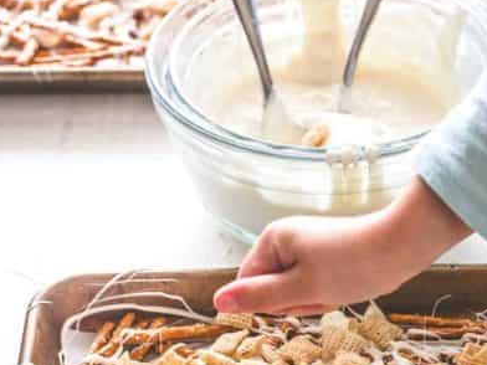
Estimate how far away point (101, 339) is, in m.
0.869
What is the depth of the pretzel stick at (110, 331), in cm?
86.9
